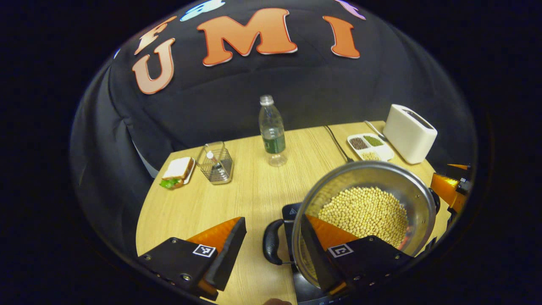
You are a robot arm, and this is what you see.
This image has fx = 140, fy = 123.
[INFO] the point at (x=315, y=148) camera distance (cm): 41.7
[INFO] camera-to-point at (x=286, y=78) distance (cm): 36.9
[INFO] nearest to cam (the point at (x=313, y=236)|the point at (x=269, y=195)): point at (x=313, y=236)
[INFO] real distance the point at (x=286, y=78) to the point at (x=269, y=195) (cm): 39.9
[INFO] camera depth of the point at (x=286, y=181) (cm): 33.3
[INFO] the point at (x=381, y=159) camera range (cm): 30.4
